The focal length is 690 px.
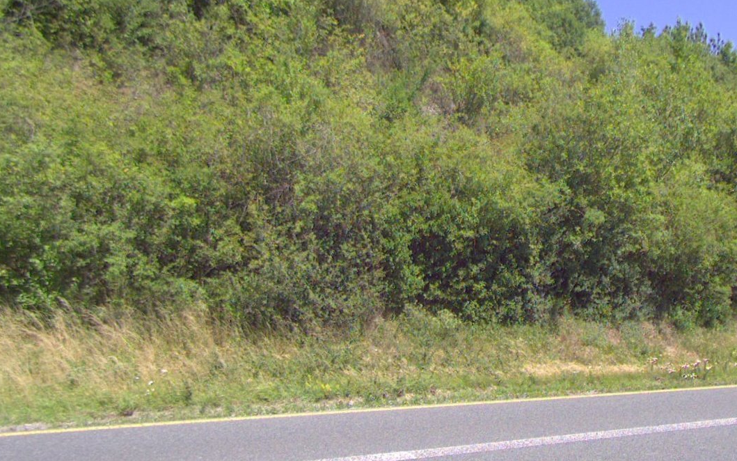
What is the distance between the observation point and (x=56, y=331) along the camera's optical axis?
11.2m

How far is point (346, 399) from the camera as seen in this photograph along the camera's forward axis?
10.0m

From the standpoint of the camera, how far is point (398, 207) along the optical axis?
14.7 m

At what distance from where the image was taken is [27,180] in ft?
37.8

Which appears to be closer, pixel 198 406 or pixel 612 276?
pixel 198 406

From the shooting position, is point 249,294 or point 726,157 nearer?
point 249,294

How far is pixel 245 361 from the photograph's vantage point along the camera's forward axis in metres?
11.5

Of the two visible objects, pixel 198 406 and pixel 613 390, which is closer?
pixel 198 406

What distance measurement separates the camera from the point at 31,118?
13.8m

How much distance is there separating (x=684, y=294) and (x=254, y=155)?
484 inches

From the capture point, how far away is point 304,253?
13143 millimetres

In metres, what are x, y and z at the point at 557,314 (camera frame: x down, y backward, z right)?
(1.91, -16.03, 4.54)

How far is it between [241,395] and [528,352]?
6.81 meters

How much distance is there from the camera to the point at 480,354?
488 inches

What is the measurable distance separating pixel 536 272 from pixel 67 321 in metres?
9.74

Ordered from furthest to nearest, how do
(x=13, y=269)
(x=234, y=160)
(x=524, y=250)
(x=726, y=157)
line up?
(x=726, y=157) → (x=524, y=250) → (x=234, y=160) → (x=13, y=269)

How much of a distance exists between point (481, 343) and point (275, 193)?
16.9ft

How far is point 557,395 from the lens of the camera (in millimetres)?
10404

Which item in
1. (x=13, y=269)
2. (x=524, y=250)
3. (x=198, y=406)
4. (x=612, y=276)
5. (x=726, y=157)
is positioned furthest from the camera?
(x=726, y=157)

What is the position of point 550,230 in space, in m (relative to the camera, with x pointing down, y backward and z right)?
(-0.01, -15.91, 4.30)

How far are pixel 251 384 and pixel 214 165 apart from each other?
4.58 m

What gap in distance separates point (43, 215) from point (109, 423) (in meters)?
4.80

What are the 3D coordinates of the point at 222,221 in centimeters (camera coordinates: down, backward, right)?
(-14, -1302, -267)
